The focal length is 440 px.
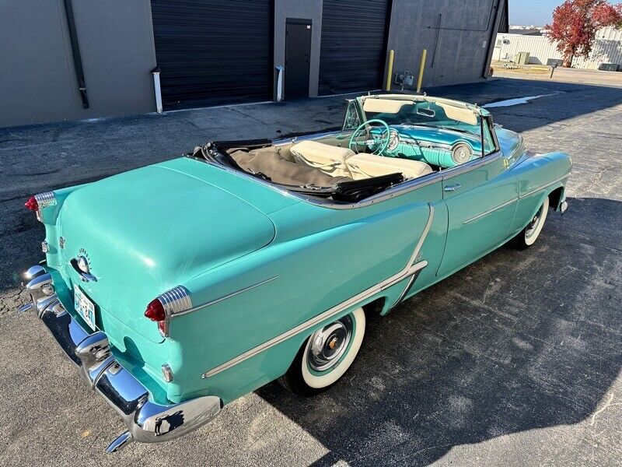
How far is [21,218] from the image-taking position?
4746 millimetres

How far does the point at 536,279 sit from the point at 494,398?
1.79 metres

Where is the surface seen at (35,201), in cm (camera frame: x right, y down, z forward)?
(-165, -19, 265)

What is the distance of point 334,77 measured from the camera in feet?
45.6

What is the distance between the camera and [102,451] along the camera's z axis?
2271mm

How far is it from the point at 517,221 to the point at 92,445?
12.2 feet

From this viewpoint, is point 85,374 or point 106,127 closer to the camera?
point 85,374

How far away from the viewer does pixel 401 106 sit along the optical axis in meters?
4.23

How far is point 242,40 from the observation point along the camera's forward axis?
11203mm

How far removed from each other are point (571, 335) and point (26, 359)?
385 centimetres

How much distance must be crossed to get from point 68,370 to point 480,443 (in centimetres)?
250

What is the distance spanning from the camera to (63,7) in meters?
8.28

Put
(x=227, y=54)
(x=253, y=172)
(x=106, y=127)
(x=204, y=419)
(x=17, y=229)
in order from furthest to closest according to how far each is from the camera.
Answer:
(x=227, y=54) → (x=106, y=127) → (x=17, y=229) → (x=253, y=172) → (x=204, y=419)

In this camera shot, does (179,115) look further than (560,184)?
Yes

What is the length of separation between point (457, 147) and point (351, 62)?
11229 millimetres

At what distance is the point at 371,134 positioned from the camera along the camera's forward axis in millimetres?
4367

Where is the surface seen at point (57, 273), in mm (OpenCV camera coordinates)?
(-1584, 250, 2752)

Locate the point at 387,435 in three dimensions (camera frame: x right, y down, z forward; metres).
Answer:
(0.43, 1.12, 2.45)

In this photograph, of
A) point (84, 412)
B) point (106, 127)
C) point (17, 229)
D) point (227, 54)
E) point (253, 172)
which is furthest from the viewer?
point (227, 54)

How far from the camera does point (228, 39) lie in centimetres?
1091

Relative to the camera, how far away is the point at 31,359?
283 centimetres

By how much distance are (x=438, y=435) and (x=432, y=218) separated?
1.32m

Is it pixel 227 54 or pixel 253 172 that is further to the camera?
pixel 227 54
